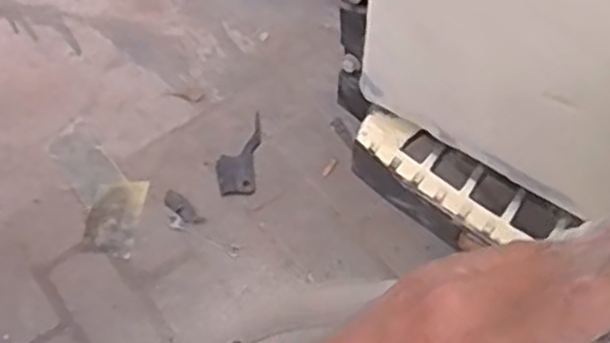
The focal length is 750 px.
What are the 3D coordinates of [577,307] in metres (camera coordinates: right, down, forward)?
(0.093, 0.047, 0.263)

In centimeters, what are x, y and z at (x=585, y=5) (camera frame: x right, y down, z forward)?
(13.6, -8.1, 38.3)

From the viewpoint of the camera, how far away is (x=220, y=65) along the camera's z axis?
122.7 cm

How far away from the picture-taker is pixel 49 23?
3.987 ft

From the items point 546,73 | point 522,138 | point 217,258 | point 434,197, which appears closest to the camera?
point 546,73

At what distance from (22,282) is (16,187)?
0.161 m

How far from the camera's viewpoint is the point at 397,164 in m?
0.578

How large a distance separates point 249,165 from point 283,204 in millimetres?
83

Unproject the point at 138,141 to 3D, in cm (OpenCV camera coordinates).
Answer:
(-26.0, -4.7, 114.7)

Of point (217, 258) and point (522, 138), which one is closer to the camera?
point (522, 138)

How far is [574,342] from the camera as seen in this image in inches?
10.50

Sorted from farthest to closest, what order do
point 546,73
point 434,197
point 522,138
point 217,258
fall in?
1. point 217,258
2. point 434,197
3. point 522,138
4. point 546,73

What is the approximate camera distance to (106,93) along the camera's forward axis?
117.6 cm

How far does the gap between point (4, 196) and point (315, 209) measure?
0.461m

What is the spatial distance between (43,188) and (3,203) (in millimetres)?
62

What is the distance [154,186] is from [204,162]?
0.278 ft

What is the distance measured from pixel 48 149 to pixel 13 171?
6.2 cm

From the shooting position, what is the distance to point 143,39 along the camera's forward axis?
48.00 inches

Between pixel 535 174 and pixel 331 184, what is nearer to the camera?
pixel 535 174

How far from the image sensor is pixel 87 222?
106.6 cm

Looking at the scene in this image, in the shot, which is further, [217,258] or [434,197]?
[217,258]

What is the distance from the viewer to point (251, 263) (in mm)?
1035

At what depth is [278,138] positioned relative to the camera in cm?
116.1
